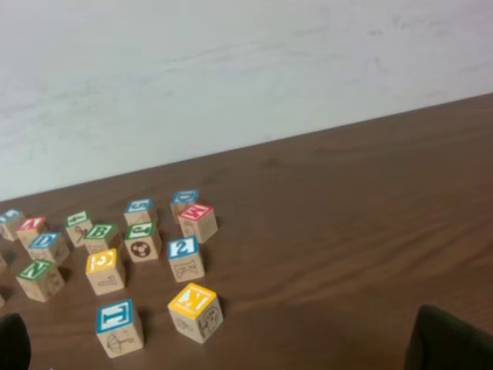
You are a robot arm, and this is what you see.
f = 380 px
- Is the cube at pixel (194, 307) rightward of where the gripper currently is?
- no
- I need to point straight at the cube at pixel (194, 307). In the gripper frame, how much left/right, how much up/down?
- left by 0.015 m / down by 0.121 m
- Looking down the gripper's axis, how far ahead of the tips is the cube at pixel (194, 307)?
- 0.164 m
